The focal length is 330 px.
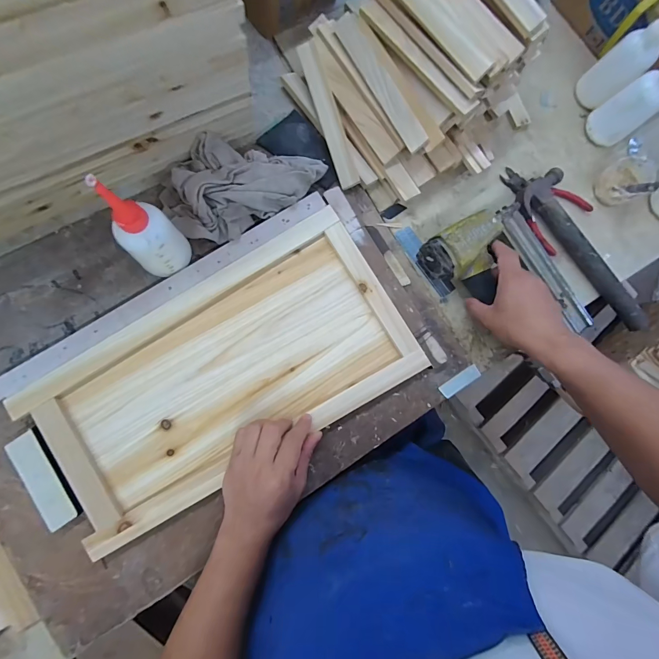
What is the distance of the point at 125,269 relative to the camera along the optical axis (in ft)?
1.40

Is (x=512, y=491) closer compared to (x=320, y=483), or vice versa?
(x=320, y=483)

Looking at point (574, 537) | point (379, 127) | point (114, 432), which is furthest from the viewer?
point (574, 537)

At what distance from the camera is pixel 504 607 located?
0.22m

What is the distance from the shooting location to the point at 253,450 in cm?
35.8

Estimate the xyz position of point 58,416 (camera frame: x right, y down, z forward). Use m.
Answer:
(-0.312, 0.100, 0.384)

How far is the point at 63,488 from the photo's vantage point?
0.37 metres

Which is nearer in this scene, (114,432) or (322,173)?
(114,432)

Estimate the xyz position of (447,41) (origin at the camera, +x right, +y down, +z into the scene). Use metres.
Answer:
(0.144, -0.351, 0.408)

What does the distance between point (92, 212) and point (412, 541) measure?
0.53m

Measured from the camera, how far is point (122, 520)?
375 millimetres

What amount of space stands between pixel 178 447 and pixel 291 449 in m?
0.15

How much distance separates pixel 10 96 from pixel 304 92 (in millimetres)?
337

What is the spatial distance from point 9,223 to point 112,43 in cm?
25.9

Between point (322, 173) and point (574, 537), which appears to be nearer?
point (322, 173)

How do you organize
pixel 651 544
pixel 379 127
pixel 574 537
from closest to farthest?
1. pixel 651 544
2. pixel 379 127
3. pixel 574 537

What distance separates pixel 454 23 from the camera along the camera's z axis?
40.2 cm

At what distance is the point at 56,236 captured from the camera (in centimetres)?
42.1

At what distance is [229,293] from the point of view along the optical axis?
437 mm

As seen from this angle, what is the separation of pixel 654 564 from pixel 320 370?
1.167 feet

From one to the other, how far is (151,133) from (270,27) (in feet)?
0.85

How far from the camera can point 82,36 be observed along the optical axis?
0.929ft

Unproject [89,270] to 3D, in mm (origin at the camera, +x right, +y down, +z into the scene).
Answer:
(-304, -75, 423)
